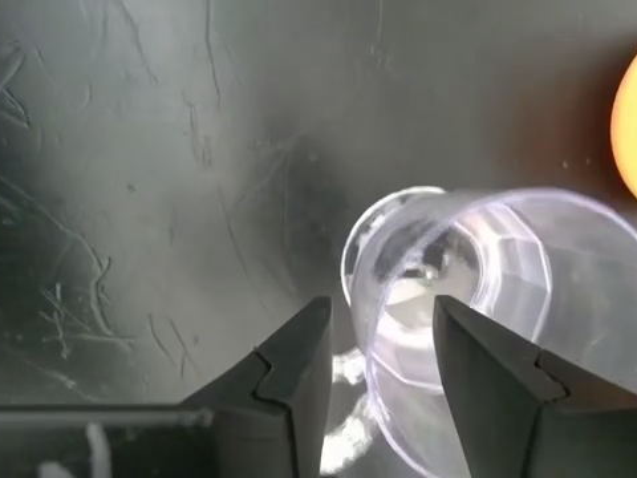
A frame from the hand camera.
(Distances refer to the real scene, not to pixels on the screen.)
Report the point-to-point distance between the spot at pixel (53,352) and the spot at pixel (555,68). -> approx 23.2 cm
Report the point-to-point distance between the spot at pixel (272,413) and the spot at pixel (73,302). -> approx 15.1 cm
Report the point-to-point distance between the spot at pixel (303,31) and the spot at pixel (132,295). -> approx 12.2 cm
What's the z-distance of the spot at pixel (555,68) from the camera? -> 16.8 cm.
depth from camera for the spot at pixel (73,302) -> That's 17.3 cm.
